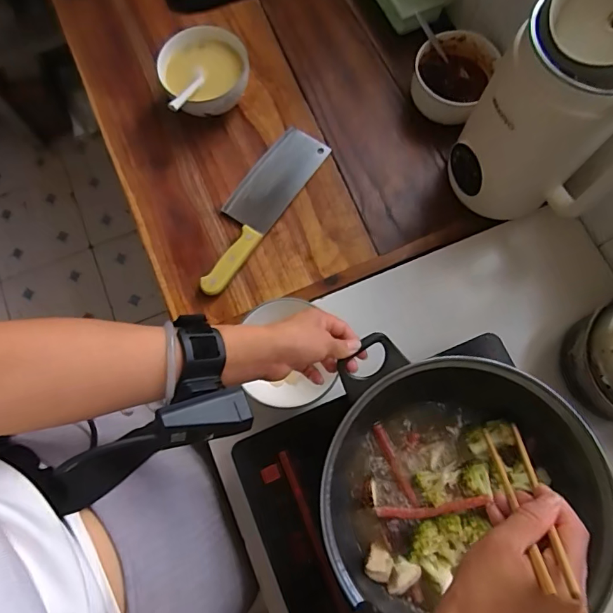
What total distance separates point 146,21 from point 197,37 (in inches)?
7.00

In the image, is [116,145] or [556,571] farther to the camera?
[116,145]

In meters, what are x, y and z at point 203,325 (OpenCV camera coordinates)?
(-0.082, 0.015, 0.359)

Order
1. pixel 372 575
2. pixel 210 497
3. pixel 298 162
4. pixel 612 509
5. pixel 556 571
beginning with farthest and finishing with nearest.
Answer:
pixel 298 162 → pixel 210 497 → pixel 372 575 → pixel 612 509 → pixel 556 571

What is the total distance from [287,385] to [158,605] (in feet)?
0.95

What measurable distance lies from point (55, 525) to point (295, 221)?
485 mm

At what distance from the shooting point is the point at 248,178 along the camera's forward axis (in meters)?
0.69

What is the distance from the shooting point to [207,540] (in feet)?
1.47

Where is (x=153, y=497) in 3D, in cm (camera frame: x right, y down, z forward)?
(-13.2, 16.4, 38.9)

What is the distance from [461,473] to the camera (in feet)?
1.58

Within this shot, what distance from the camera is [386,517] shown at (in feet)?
1.58

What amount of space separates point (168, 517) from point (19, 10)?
54.18 inches

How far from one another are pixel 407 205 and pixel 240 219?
0.25 meters

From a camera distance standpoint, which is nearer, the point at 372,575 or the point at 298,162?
the point at 372,575

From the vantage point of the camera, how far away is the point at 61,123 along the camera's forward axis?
5.055 ft

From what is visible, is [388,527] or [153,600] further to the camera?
[388,527]

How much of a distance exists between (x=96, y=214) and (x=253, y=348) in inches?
53.01

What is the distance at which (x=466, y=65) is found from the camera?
2.252ft

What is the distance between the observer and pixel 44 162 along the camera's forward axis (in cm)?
165.1

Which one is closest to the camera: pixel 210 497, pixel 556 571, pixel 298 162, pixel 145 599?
pixel 556 571

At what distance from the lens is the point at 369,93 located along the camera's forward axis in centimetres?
73.0

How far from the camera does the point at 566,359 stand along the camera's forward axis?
22.33 inches

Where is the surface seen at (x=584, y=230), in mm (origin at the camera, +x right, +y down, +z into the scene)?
(388, -106, 631)
